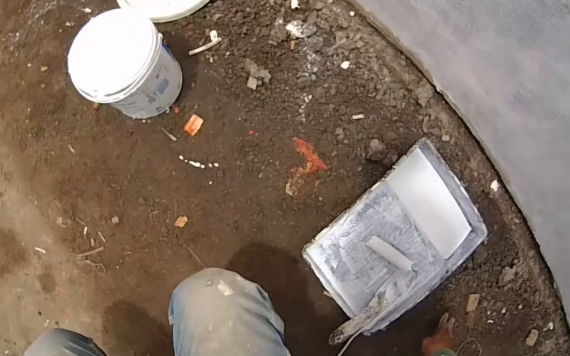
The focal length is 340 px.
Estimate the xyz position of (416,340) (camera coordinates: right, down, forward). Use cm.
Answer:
(35.4, 39.5, 73.3)

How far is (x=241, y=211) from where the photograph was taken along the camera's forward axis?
0.711 m

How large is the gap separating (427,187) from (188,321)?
55.6 cm

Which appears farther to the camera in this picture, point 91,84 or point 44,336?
point 91,84

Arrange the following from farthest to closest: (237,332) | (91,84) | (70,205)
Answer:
(70,205)
(91,84)
(237,332)

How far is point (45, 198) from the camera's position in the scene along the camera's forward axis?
67.4 centimetres

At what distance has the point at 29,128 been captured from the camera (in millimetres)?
675

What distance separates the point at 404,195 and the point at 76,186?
0.746m

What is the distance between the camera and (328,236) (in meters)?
0.693

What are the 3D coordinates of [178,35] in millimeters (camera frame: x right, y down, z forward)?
(-236, -336, 714)

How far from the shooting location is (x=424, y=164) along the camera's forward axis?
2.297 feet

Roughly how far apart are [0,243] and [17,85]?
45.0 centimetres

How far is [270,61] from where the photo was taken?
28.34 inches

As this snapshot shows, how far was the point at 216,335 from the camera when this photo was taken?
1.283ft

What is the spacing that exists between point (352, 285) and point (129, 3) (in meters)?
0.852

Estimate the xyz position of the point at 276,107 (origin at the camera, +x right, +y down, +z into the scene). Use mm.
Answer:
(-16, -151, 719)

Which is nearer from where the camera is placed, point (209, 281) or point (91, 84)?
point (209, 281)

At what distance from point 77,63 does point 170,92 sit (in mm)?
208

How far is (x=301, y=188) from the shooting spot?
72.1 cm

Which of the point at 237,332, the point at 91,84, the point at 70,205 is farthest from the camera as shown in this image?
the point at 70,205

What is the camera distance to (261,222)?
0.710m

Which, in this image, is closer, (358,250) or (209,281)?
(209,281)

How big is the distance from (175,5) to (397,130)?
1.981ft
